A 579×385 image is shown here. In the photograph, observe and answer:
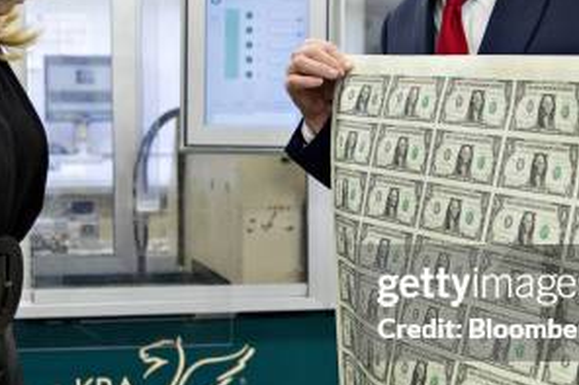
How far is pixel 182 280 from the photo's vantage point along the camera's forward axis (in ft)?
8.04

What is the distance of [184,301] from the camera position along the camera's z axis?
92.9 inches

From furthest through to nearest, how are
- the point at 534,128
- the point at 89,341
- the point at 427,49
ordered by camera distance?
1. the point at 89,341
2. the point at 427,49
3. the point at 534,128

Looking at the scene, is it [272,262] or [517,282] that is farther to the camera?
[272,262]

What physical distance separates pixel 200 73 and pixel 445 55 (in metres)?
1.13

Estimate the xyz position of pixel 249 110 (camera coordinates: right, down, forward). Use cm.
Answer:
(-9, -18, 237)

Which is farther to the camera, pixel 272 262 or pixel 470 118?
pixel 272 262

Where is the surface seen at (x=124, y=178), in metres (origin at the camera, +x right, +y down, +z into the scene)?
(-0.39, -0.03, 2.48)

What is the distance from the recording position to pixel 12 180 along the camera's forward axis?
3.80 feet

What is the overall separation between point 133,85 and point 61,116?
0.18 meters

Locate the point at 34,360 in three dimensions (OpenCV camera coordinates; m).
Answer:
(-0.55, 0.36, 2.30)

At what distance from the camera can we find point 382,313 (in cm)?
129

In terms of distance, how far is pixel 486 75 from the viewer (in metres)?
1.16

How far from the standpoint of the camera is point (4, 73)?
49.9 inches

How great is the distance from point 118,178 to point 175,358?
0.44m

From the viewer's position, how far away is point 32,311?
89.7 inches

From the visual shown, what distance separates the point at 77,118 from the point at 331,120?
117cm

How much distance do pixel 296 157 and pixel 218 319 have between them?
963 millimetres

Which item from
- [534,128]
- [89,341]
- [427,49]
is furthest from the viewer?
[89,341]

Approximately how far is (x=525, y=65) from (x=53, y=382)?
151 centimetres

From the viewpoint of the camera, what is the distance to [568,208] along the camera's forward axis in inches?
42.7

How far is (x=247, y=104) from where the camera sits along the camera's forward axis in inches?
93.3

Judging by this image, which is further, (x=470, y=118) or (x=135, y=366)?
(x=135, y=366)
